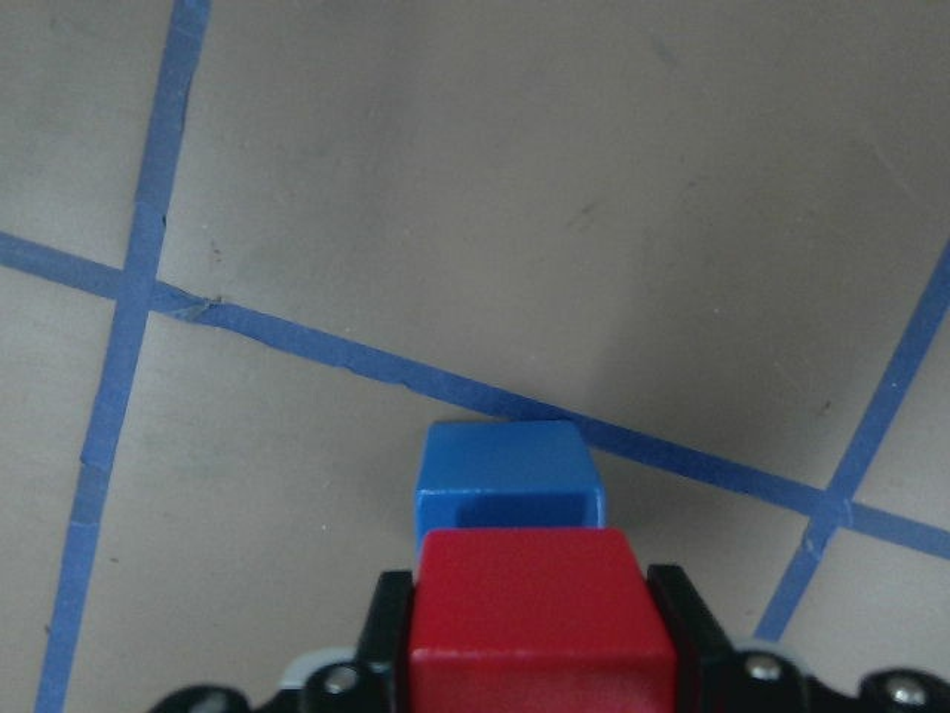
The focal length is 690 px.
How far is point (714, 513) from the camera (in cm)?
23.1
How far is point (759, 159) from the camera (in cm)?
20.3
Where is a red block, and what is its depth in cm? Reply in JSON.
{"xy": [535, 624], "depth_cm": 13.5}
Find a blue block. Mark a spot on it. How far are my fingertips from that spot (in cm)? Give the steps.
Where the fingertips would meet: pixel (528, 605), depth ≈ 16.0 cm
Blue block: pixel (503, 473), depth ≈ 18.6 cm
Forward = object depth − fingertip depth = 18.6 − 16.0 = 2.6 cm
Right of the fingertips ≈ -0.5 cm
Down from the fingertips ≈ -2.6 cm
Total distance = √(forward² + right² + down²) = √(2.6² + (-0.5)² + (-2.6)²) = 3.7 cm
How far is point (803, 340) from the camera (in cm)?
21.7
